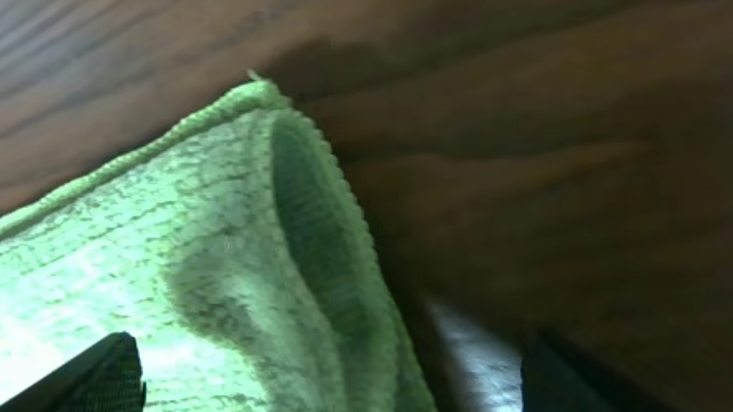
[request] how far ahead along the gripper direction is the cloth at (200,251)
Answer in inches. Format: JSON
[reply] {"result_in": 1.3}
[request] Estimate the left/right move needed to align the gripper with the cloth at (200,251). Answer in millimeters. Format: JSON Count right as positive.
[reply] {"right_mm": -29}
